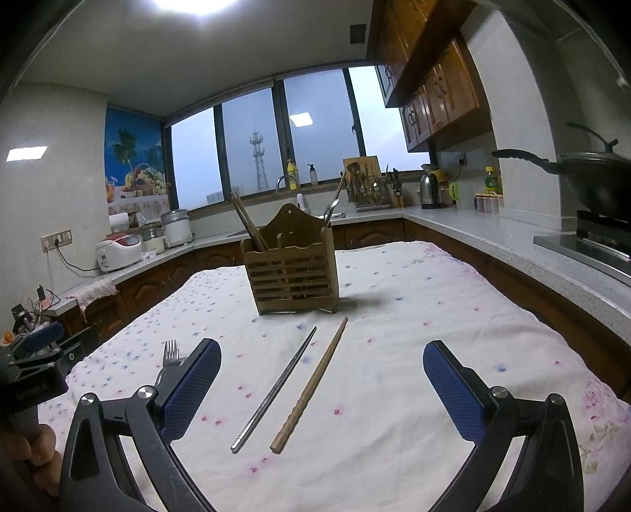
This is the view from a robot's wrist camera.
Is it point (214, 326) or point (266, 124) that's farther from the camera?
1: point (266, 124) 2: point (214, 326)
1
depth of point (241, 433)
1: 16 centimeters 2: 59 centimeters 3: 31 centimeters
1
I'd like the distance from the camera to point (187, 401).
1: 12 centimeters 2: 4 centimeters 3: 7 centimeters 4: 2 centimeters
3
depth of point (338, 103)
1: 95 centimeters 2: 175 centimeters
2
